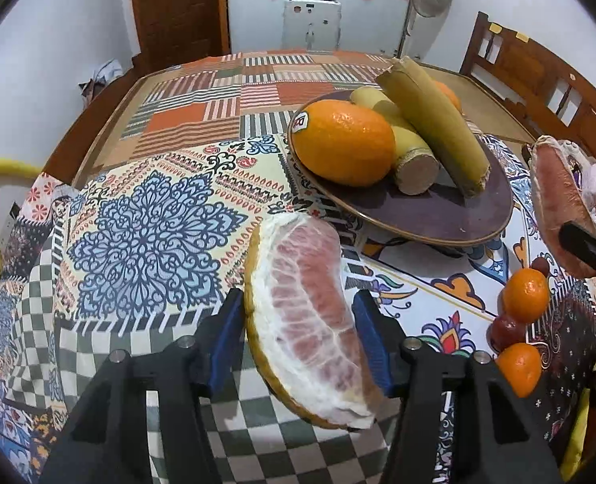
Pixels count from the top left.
Out of the surface at column 295, row 330 and the surface at column 228, row 245, which one is the farther away?
surface at column 228, row 245
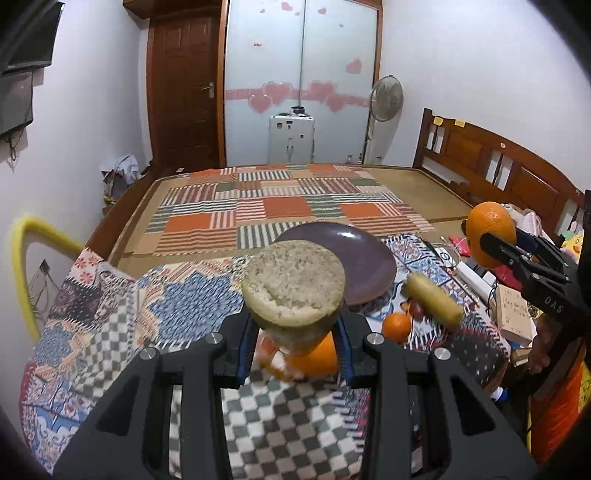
Out of the surface at column 365, row 71 and the surface at column 272, row 289, which one is the farther away?
surface at column 365, row 71
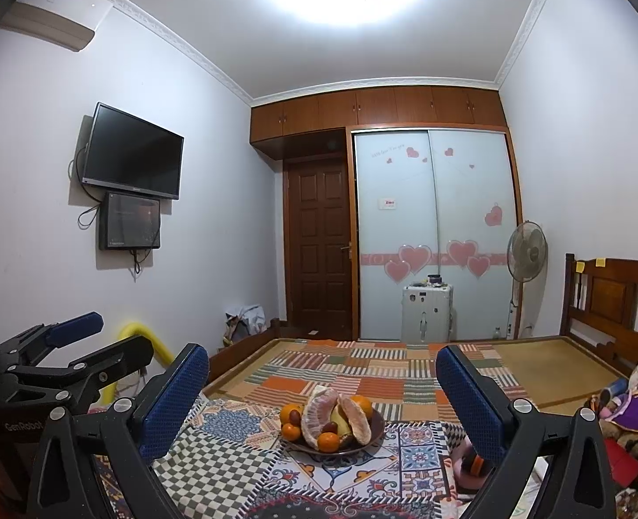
Out of the surface at column 327, row 265 and the surface at column 205, row 265, which one is the farther away?
surface at column 327, row 265
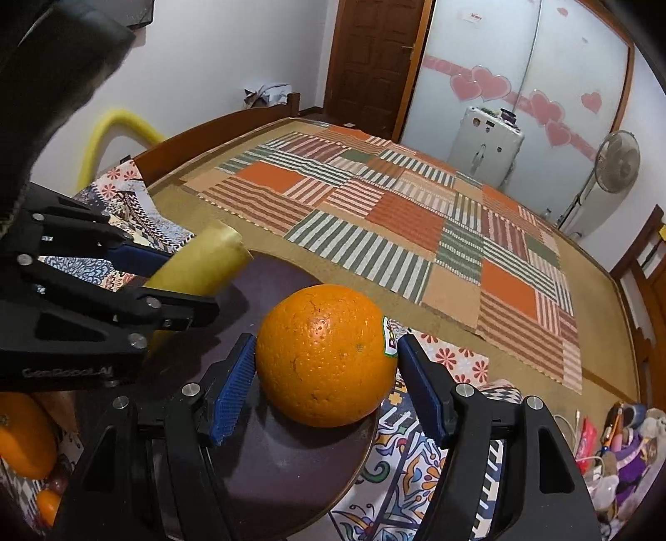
Out of the surface at column 496, row 221 and the surface at column 261, row 465, which one is the farther away?
surface at column 496, row 221
